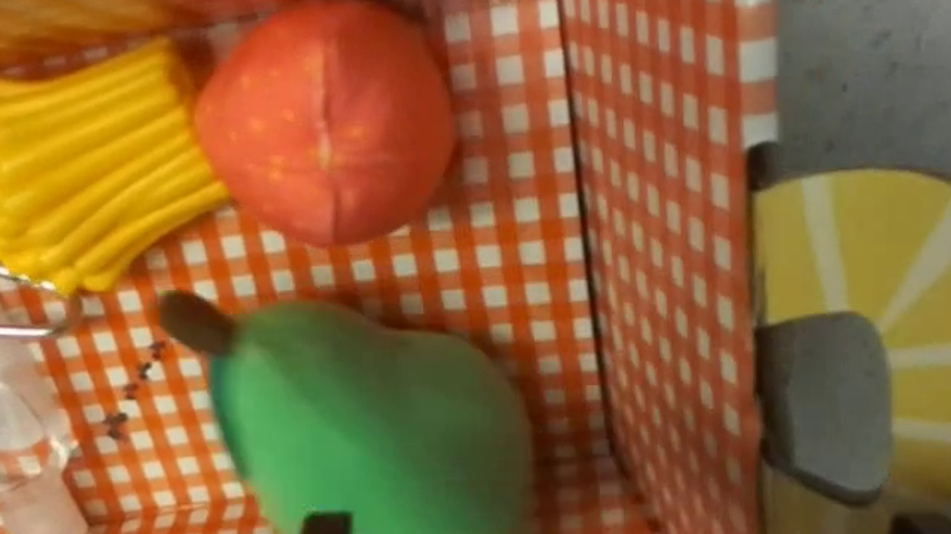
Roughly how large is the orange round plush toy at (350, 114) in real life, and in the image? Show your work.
Actual span ≈ 5.0 cm
Opposite edges: (221, 179), (439, 70)
Apparent span = √((439 − 221)² + (179 − 70)²) = 244 px
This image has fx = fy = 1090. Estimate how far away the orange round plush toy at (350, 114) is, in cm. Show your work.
Depth = focal length × actual span ÷ apparent span = 1090 × 5.0 ÷ 244 = 22.3 cm
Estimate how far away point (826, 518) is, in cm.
18.4
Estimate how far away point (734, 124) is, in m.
0.162
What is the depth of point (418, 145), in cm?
22.1
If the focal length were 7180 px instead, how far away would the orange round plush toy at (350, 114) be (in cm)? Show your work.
Depth = focal length × actual span ÷ apparent span = 7180 × 5.0 ÷ 244 = 147.1 cm
